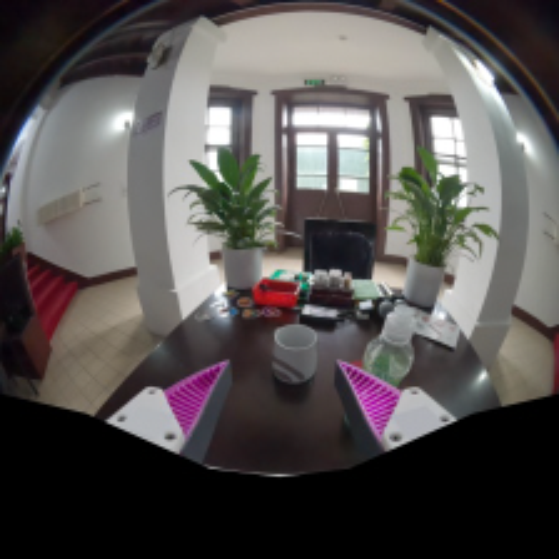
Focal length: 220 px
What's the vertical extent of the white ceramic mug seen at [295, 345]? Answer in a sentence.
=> The white ceramic mug seen at [295, 345] rises 0.091 m from the table.
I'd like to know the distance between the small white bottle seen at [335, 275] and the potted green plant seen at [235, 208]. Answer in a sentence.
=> A string stretched from the small white bottle seen at [335, 275] to the potted green plant seen at [235, 208] would measure 0.404 m.
